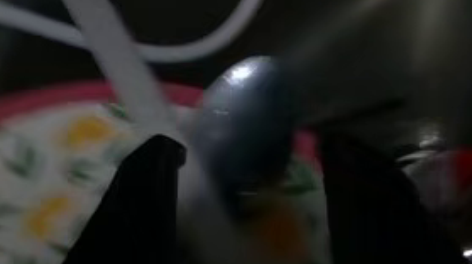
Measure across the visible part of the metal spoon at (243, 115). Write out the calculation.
Real span ≈ 4.2 cm
Opposite edges: (222, 75), (277, 180)
Apparent span = √((277 − 222)² + (180 − 75)²) = 119 px
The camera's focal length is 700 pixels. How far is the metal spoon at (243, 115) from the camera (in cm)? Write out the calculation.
Depth = focal length × real span ÷ apparent span = 700 × 4.2 ÷ 119 = 24.7 cm
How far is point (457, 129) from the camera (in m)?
0.541
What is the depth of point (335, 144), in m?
0.103
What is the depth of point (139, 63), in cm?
27.1
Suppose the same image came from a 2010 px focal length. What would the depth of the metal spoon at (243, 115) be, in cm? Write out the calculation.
Depth = focal length × real span ÷ apparent span = 2010 × 4.2 ÷ 119 = 70.9 cm
